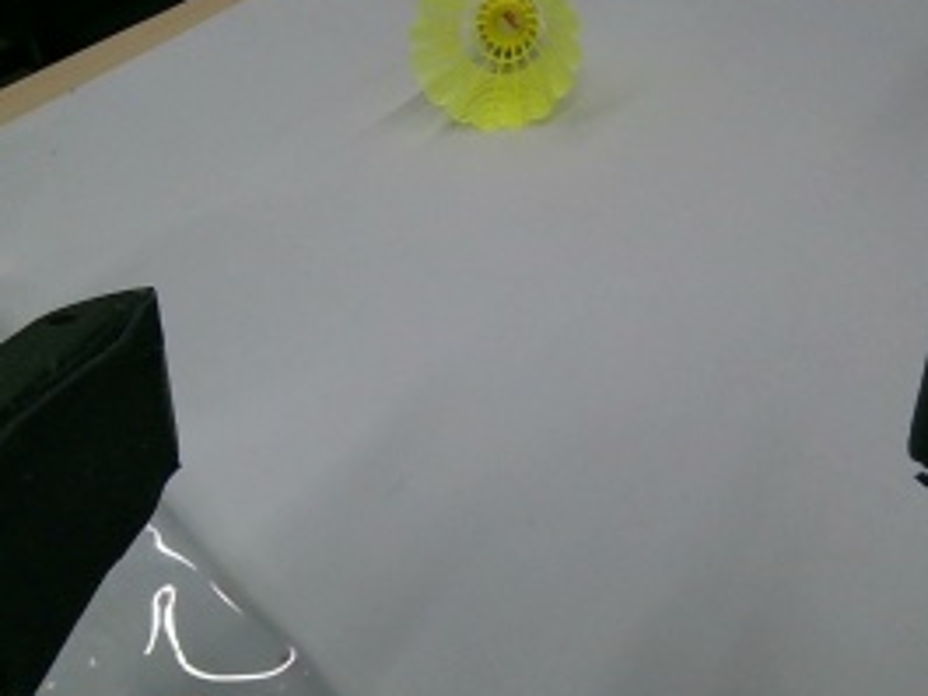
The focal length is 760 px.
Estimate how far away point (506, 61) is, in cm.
29.3
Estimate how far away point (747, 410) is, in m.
0.19
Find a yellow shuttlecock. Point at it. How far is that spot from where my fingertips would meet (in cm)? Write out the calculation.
Where the fingertips would meet: at (555, 361), depth ≈ 11.4 cm
Yellow shuttlecock: at (499, 54), depth ≈ 29.2 cm
Forward = object depth - fingertip depth = 29.2 - 11.4 = 17.8 cm
Right of the fingertips ≈ -0.6 cm
Down from the fingertips ≈ -10.7 cm
Straight-line distance = √(forward² + right² + down²) = √(17.8² + (-0.6)² + (-10.7)²) = 20.8 cm
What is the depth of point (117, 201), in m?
0.29
